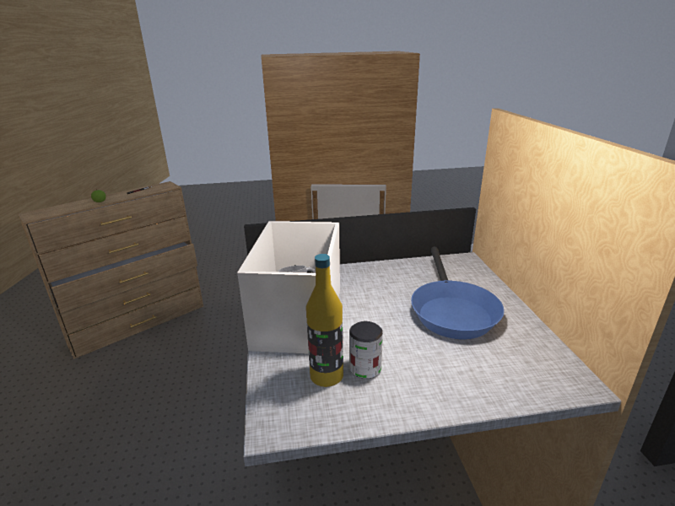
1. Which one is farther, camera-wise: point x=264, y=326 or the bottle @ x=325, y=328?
point x=264, y=326
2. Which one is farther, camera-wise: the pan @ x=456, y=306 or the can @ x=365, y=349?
the pan
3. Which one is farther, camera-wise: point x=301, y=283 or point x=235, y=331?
point x=235, y=331
